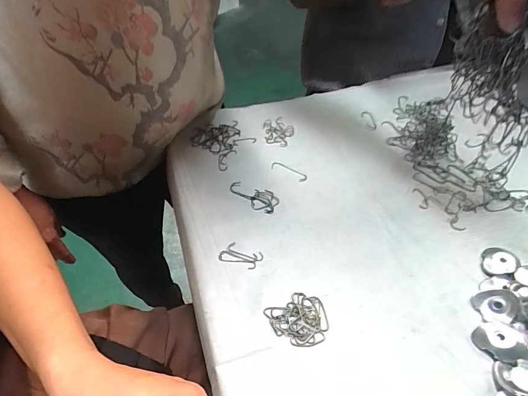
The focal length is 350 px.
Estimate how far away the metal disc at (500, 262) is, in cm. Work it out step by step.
Opposite edges: (480, 263), (520, 263)
Actual size ≈ 4.2 cm
Size in pixels = 520 − 480 = 40 px
Depth = focal length × actual size / size in pixels = 350 × 4.2 / 40 = 36.8 cm
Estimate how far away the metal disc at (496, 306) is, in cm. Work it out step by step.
Opposite edges: (470, 303), (520, 303)
Actual size ≈ 4.8 cm
Size in pixels = 520 − 470 = 50 px
Depth = focal length × actual size / size in pixels = 350 × 4.8 / 50 = 33.6 cm
